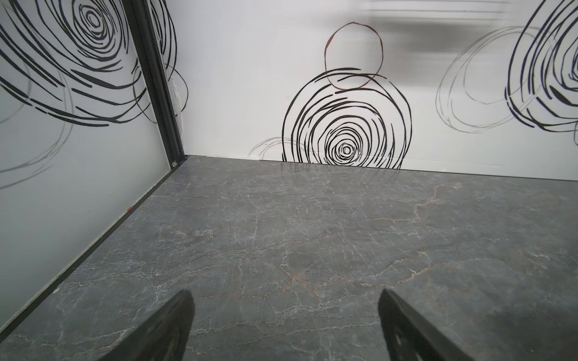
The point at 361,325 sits 0.204 metres from the camera.
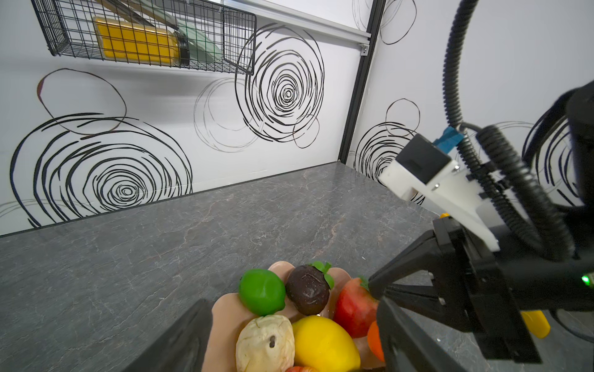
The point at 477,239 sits 0.146 metres from the camera.
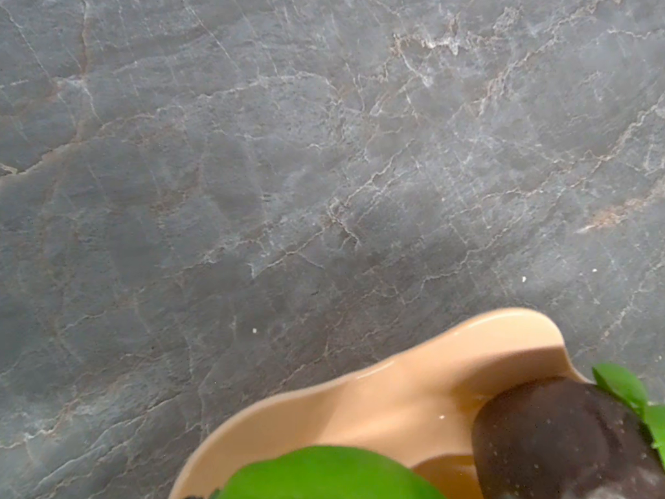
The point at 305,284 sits 0.190 metres from the camera.
